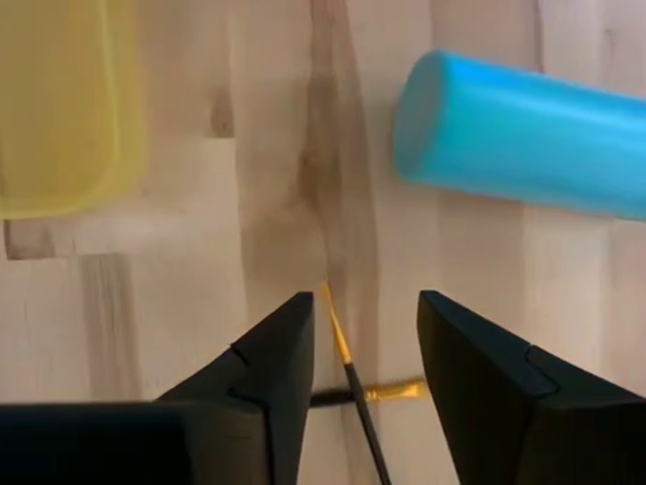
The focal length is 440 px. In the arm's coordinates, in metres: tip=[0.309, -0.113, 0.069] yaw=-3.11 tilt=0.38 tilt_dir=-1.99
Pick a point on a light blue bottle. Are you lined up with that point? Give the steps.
Light blue bottle: pixel (564, 135)
Where the gripper would land: (326, 277)
Gap right in the picture ≈ 0.071 m
Gap up in the picture ≈ 0.052 m
Picture right, in the arm's axes = (cos(yaw), sin(yaw)) = (cos(-3.11), sin(-3.11)) = (-1.000, -0.032)
Picture up, in the arm's axes = (-sin(yaw), cos(yaw)) = (0.032, -1.000)
Move = gap right × picture right + gap up × picture up = 0.071 × (-1.000, -0.032) + 0.052 × (0.032, -1.000) = (-0.069, -0.054) m
New position = tip + move = (0.309, -0.113) + (-0.069, -0.054) = (0.240, -0.167) m
Distance to move = √((-0.069)² + (-0.054)²) = 0.088 m
Lined up (within 0.02 m)? 0.088 ≥ 0.02, so no
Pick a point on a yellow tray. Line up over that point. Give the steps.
Yellow tray: pixel (15, 109)
Where the gripper would land: (326, 277)
Gap right in the picture ≈ -0.117 m
Gap up in the picture ≈ 0.065 m
Picture right, in the arm's axes = (cos(yaw), sin(yaw)) = (cos(-3.11), sin(-3.11)) = (-1.000, -0.032)
Picture up, in the arm's axes = (-sin(yaw), cos(yaw)) = (0.032, -1.000)
Move = gap right × picture right + gap up × picture up = -0.117 × (-1.000, -0.032) + 0.065 × (0.032, -1.000) = (0.119, -0.061) m
New position = tip + move = (0.309, -0.113) + (0.119, -0.061) = (0.428, -0.174) m
Distance to move = √(0.119² + (-0.061)²) = 0.134 m
Lined up already (within 0.02 m)? 0.134 ≥ 0.02, so no
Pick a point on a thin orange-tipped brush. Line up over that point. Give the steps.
Thin orange-tipped brush: pixel (337, 336)
Where the gripper would land: (326, 277)
Gap right in the picture ≈ 0.005 m
Gap up in the picture ≈ -0.025 m
Picture right, in the arm's axes = (cos(yaw), sin(yaw)) = (cos(-3.11), sin(-3.11)) = (-1.000, -0.032)
Picture up, in the arm's axes = (-sin(yaw), cos(yaw)) = (0.032, -1.000)
Move = gap right × picture right + gap up × picture up = 0.005 × (-1.000, -0.032) + (-0.025) × (0.032, -1.000) = (-0.006, 0.025) m
New position = tip + move = (0.309, -0.113) + (-0.006, 0.025) = (0.303, -0.088) m
Distance to move = √((-0.006)² + 0.025²) = 0.026 m
Lined up already (within 0.02 m)? 0.026 ≥ 0.02, so no
